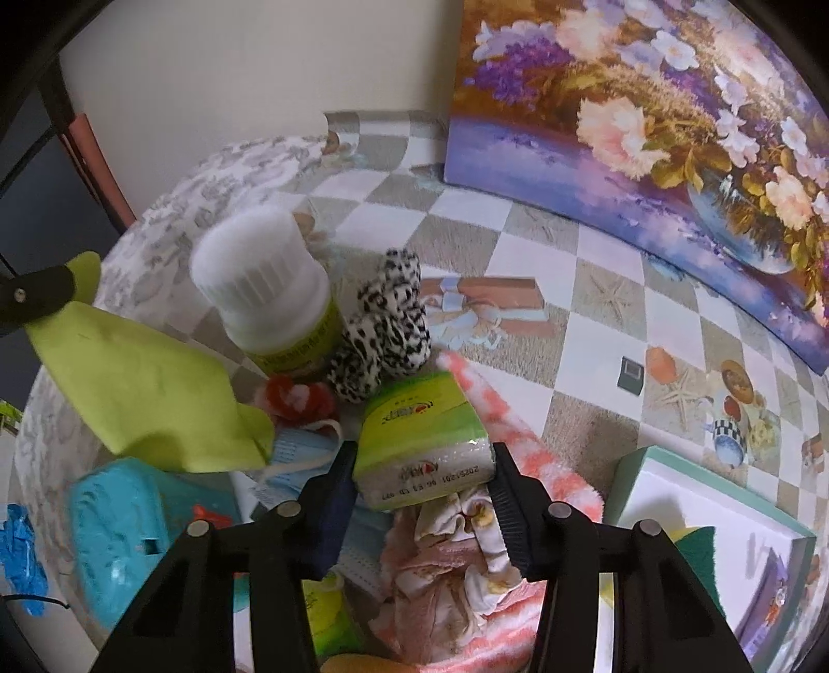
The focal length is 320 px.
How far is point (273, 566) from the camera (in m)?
0.055
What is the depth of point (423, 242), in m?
0.240
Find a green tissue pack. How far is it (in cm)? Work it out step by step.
Pixel: (424, 442)
Edges: (356, 459), (479, 419)
Span in pixels = √((479 - 356)² + (459 - 419)²) = 129 px
Physical span ≈ 4.6 cm
Distance from the camera = focal length · physical span / span in pixels = 320 · 4.6 / 129 = 11.4 cm
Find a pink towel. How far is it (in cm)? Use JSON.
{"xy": [461, 611], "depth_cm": 9.5}
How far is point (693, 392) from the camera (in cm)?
17.2
